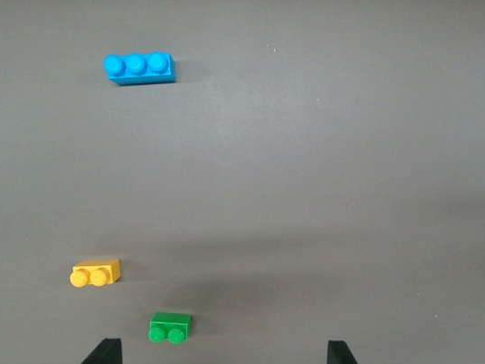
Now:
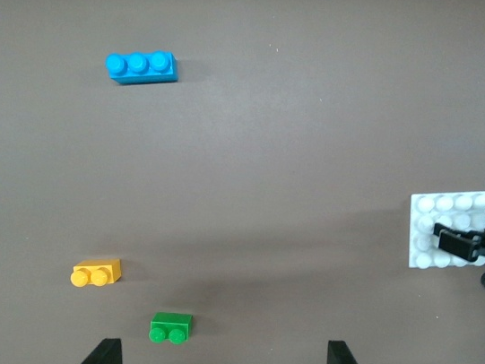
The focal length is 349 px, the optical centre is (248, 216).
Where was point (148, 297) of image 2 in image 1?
[147, 297]
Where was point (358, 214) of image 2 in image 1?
[356, 213]
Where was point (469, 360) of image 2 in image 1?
[468, 359]
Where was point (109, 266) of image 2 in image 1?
[109, 266]
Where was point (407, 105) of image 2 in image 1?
[404, 104]
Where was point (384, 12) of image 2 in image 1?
[380, 11]
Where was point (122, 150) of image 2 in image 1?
[121, 150]
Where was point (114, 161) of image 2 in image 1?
[113, 162]
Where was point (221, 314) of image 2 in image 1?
[221, 313]
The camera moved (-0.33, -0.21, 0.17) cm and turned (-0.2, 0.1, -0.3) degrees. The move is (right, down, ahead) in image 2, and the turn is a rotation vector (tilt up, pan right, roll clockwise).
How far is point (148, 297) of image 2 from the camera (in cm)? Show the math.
In image 1: (147, 297)
Lens distortion: small
Without the rotation = (147, 297) rotated by (0.2, -0.1, 0.3) degrees = (146, 295)
Disparity in x = 146 - 148 = -2 px, too small to triangulate
Depth by eye ≈ 60.5 cm
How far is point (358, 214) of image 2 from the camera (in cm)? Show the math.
In image 1: (356, 213)
Lens distortion: small
Without the rotation = (356, 213) rotated by (0.2, -0.1, 0.3) degrees = (355, 212)
Disparity in x = 355 - 358 = -3 px, too small to triangulate
Depth by eye ≈ 58.7 cm
